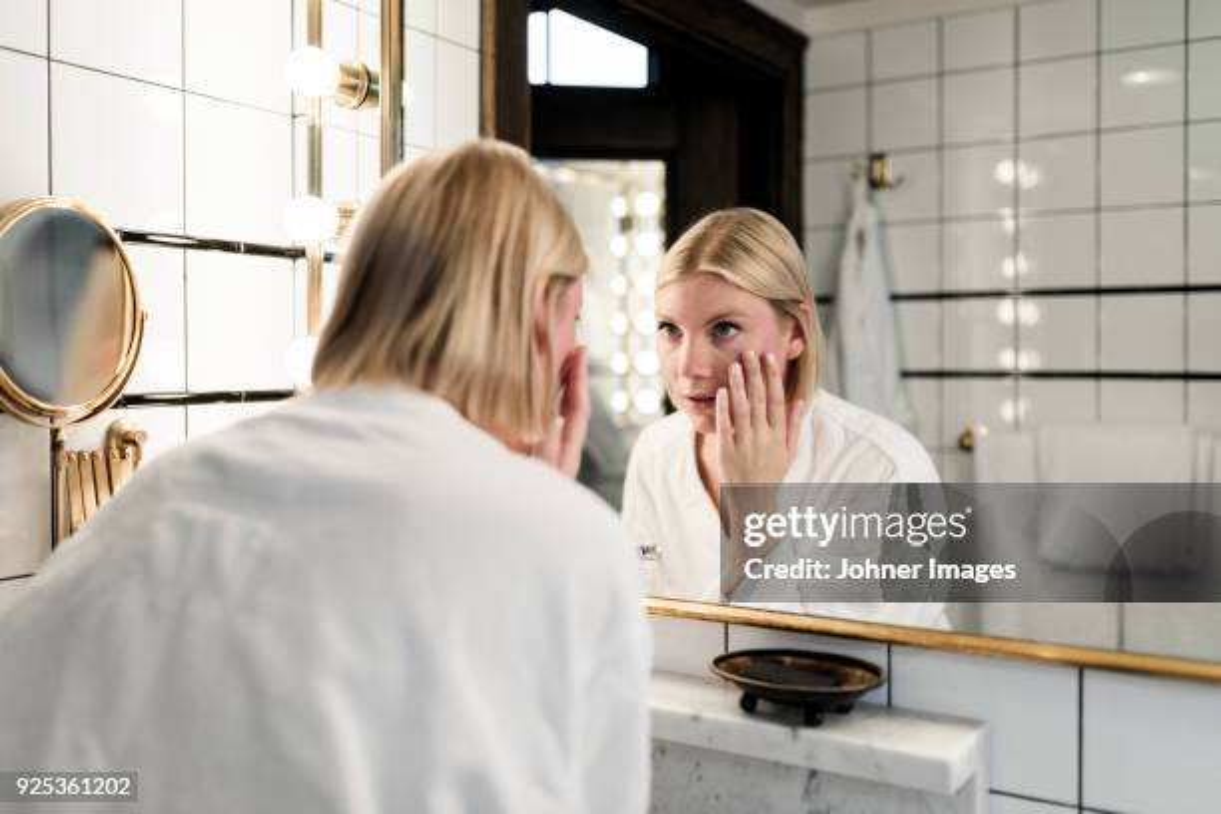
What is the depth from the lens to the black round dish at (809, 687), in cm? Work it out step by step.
Edge pixels: (712, 663), (884, 682)
True span parallel to the image plane ≈ 18.4 cm
Span in the image = √((884 − 712)² + (682 − 663)²) = 173 px
Focal length ≈ 1090 px
Distance from the camera = focal length × true span / span in the image = 1090 × 18.4 / 173 = 115.9 cm
